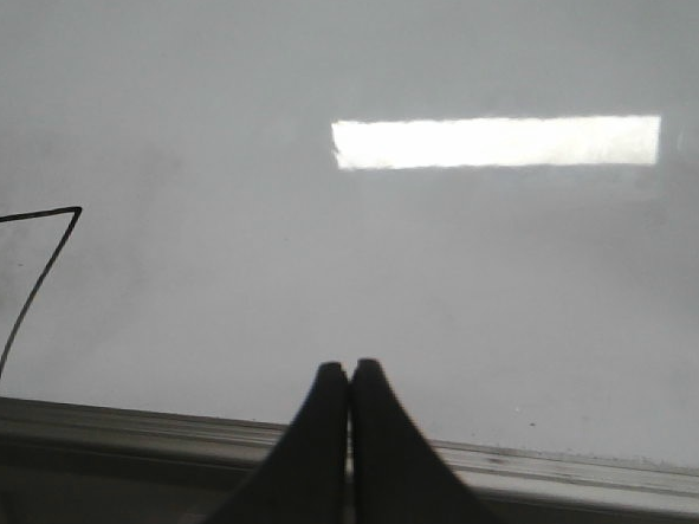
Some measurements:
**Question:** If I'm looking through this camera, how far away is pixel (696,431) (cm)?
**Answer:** The camera is 24.8 centimetres from pixel (696,431).

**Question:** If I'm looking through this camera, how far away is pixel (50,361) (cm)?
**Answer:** The camera is 30.2 centimetres from pixel (50,361).

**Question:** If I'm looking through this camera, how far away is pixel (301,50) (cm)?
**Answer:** The camera is 33.4 centimetres from pixel (301,50).

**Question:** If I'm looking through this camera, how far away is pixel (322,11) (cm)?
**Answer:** The camera is 33.9 centimetres from pixel (322,11).

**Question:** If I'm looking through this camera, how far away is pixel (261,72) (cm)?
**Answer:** The camera is 33.4 centimetres from pixel (261,72).

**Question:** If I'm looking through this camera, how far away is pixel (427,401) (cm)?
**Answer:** The camera is 26.8 centimetres from pixel (427,401).

